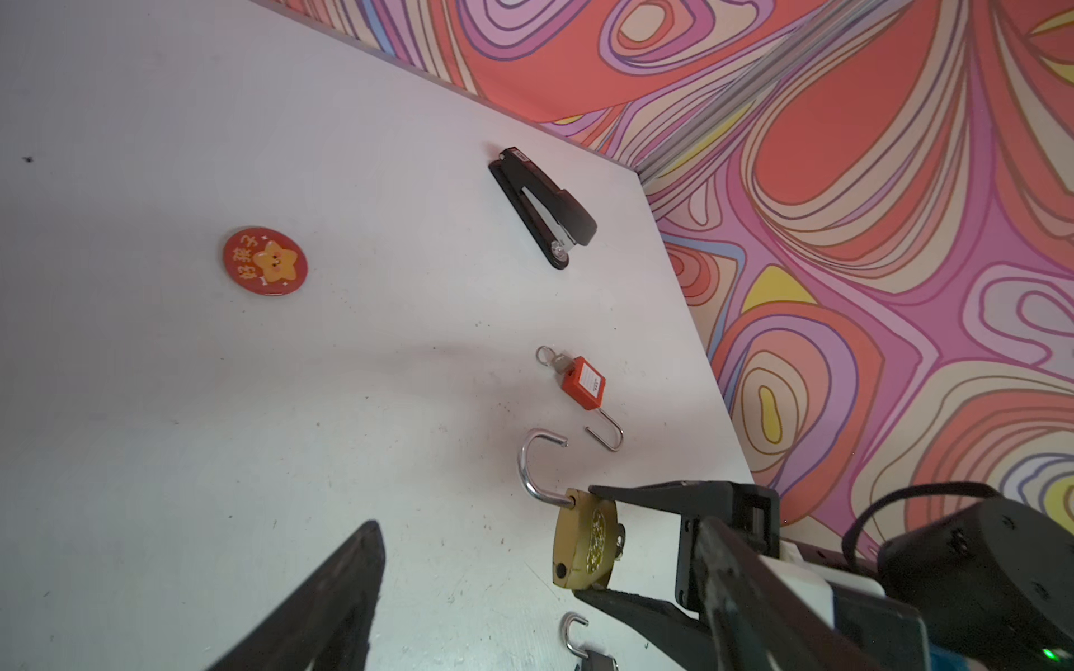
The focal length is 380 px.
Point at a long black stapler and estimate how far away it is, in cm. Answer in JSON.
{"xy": [557, 220], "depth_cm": 46.1}
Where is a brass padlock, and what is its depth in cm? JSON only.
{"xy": [590, 534], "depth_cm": 21.6}
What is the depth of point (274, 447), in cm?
23.9
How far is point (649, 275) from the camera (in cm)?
65.9
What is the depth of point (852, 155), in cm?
58.4
